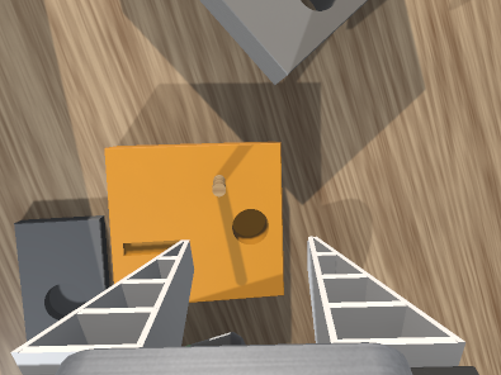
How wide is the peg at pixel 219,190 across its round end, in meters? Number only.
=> 0.006
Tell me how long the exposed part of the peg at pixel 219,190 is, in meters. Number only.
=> 0.031
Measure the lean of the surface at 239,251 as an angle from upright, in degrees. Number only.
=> 89
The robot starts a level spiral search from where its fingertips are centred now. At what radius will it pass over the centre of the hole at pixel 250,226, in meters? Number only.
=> 0.007
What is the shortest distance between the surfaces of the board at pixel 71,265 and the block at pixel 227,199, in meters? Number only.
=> 0.009
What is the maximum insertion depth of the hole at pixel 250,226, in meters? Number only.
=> 0.016
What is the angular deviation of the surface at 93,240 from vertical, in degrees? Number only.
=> 90
